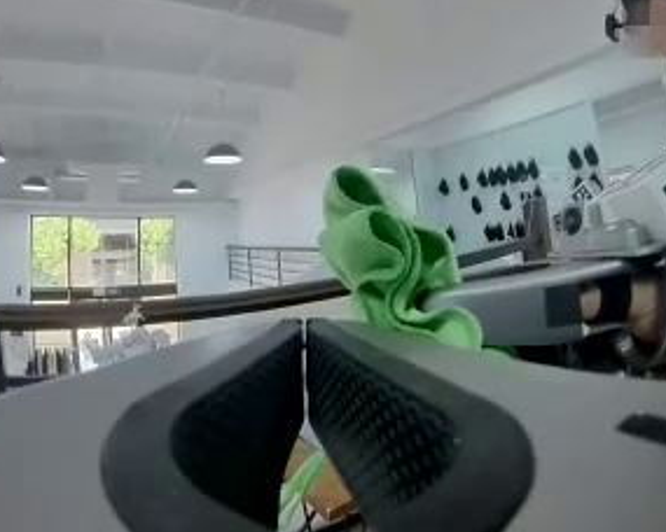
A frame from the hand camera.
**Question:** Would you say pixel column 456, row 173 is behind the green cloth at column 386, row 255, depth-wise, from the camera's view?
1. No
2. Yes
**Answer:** 2. Yes

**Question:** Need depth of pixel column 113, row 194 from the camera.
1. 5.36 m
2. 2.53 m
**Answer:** 1. 5.36 m

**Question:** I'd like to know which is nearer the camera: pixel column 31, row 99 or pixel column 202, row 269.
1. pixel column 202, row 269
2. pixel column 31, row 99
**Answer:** 2. pixel column 31, row 99

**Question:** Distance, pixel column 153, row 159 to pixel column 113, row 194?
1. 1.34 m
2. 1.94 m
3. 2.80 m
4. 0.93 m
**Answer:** 4. 0.93 m

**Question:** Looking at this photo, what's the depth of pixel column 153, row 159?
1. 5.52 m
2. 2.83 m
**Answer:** 1. 5.52 m

